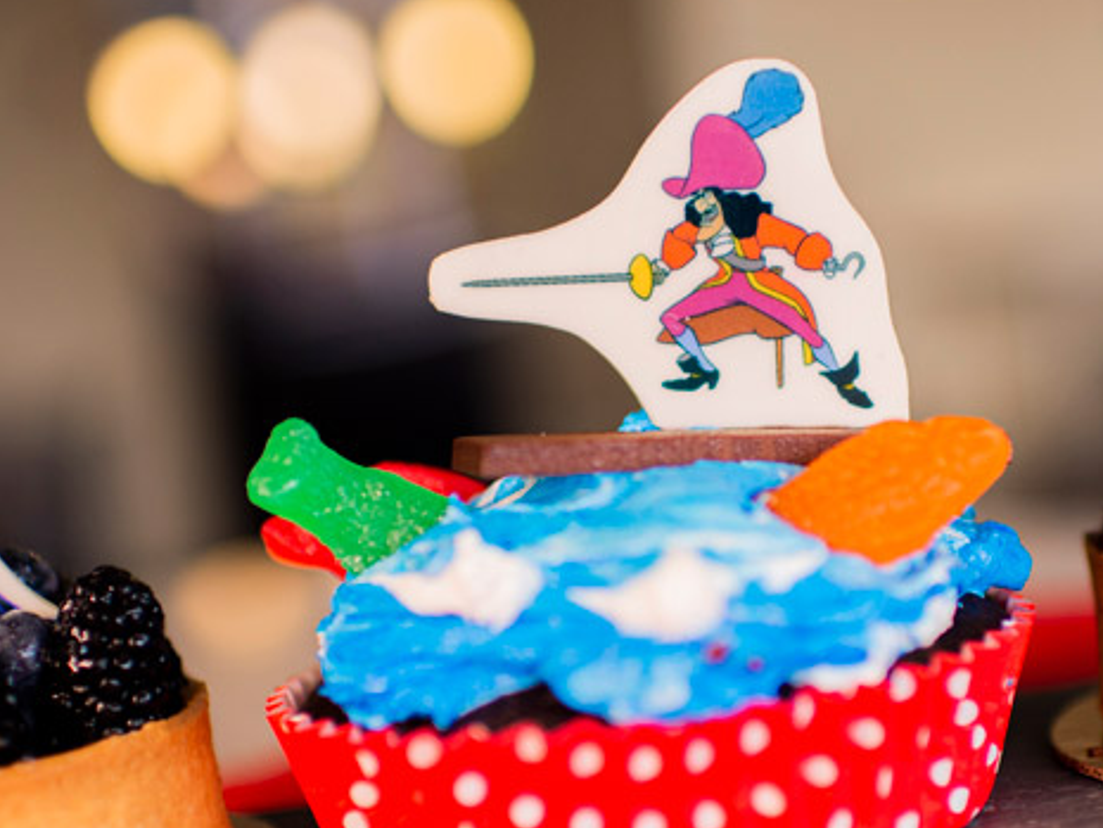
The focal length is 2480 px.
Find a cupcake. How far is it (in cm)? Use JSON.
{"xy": [660, 684], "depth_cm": 26.4}
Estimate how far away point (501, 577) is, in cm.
26.9
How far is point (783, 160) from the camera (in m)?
0.306
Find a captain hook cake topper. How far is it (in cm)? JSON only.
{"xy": [715, 269], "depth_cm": 30.6}
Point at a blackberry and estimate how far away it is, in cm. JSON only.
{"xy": [110, 660], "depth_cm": 28.2}
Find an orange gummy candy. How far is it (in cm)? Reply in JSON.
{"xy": [895, 485], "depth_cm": 27.7}
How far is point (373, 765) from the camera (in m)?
0.279
